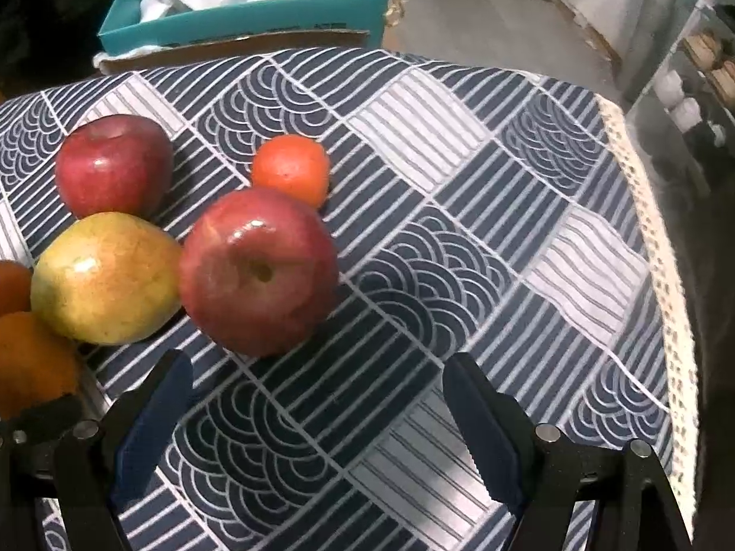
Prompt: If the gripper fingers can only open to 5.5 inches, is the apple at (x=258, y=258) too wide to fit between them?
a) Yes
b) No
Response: b

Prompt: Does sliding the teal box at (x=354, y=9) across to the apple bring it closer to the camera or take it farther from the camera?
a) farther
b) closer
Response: b

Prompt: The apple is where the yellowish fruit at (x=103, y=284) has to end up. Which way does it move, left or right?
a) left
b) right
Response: b

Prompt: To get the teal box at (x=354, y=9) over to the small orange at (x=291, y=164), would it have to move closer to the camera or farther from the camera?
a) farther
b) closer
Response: b

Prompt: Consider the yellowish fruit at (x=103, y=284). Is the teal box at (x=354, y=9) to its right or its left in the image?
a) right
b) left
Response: a

